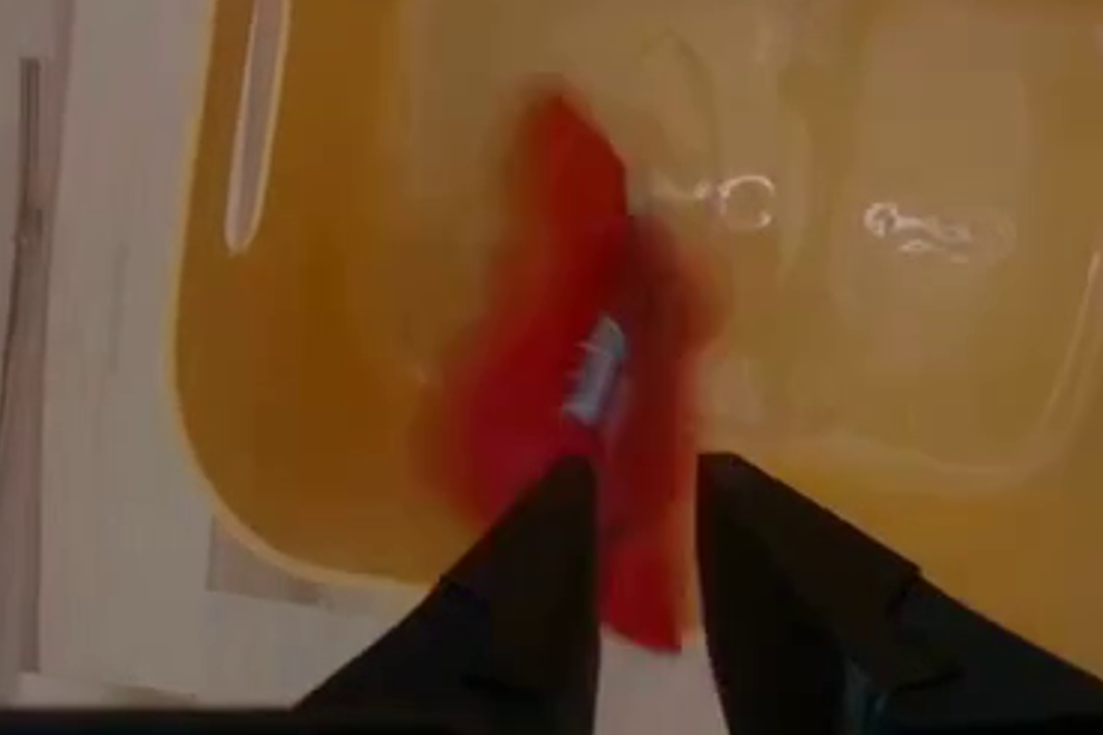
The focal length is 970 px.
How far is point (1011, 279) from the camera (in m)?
0.23
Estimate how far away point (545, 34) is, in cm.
21.7
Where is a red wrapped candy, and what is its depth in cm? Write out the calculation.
Position in the image: (566, 354)
Opposite edges: (458, 361), (694, 376)
Size in pixels = sqrt((694 - 458)^2 + (376 - 361)^2) = 236 px
Real size: about 5.5 cm
Depth = focal length * real size / size in pixels = 970 * 5.5 / 236 = 22.6 cm
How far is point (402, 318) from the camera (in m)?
0.22
